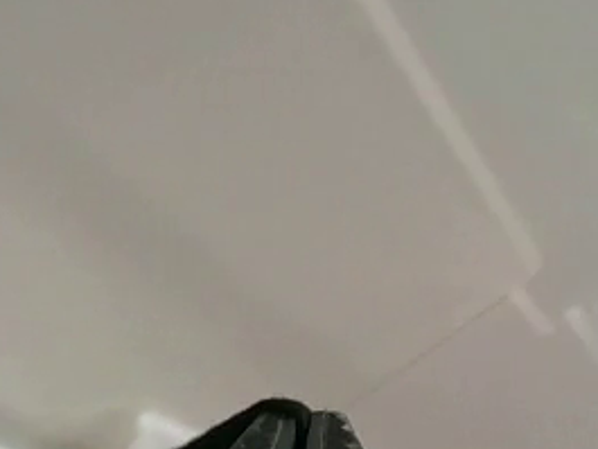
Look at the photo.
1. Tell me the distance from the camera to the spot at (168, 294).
84.6 cm.
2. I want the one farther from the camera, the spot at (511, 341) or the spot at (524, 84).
The spot at (511, 341).
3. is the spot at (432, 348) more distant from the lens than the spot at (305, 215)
Yes.
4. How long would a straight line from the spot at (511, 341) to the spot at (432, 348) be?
9.9 cm.
